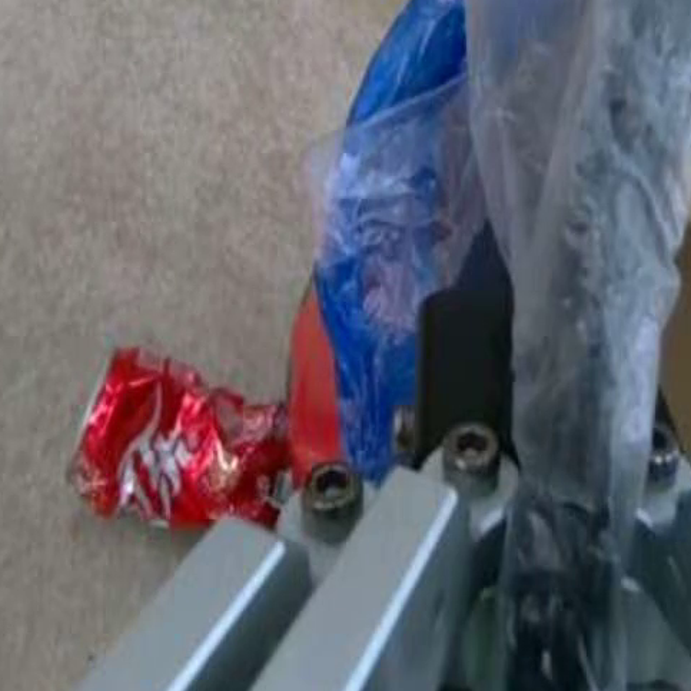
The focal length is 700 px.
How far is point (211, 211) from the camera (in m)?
0.440
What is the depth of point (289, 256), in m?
0.459
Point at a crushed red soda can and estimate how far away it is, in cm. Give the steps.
Position in the image: (175, 448)
Edges: (83, 420), (278, 478)
Span in the image = sqrt((278 - 83)**2 + (478 - 420)**2) = 203 px
Actual span ~ 9.3 cm
Depth = focal length * actual span / span in the image = 700 * 9.3 / 203 = 32.1 cm
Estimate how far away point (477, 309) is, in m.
0.120
